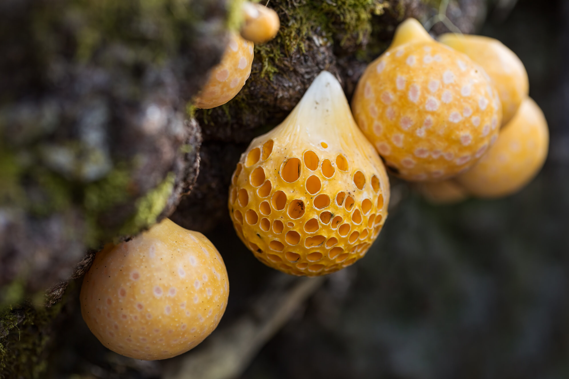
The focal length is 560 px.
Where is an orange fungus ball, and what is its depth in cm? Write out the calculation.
Pixel: (426, 107)
Edge pixels: (388, 49), (467, 169)
Apparent size = √((467 - 388)² + (169 - 49)²) = 144 px
Physical size ≈ 2.7 cm
Distance = focal length × physical size / apparent size = 560 × 2.7 / 144 = 10.5 cm
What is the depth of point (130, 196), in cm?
7.5
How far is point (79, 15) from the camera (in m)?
0.07
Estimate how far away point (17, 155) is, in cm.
6.9
